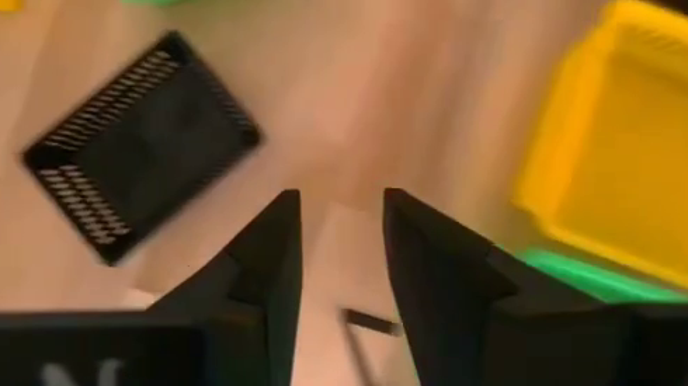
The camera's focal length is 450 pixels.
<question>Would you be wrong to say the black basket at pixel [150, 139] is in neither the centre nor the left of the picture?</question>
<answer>yes</answer>
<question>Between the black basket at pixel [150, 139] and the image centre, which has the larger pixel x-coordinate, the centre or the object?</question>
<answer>the centre</answer>
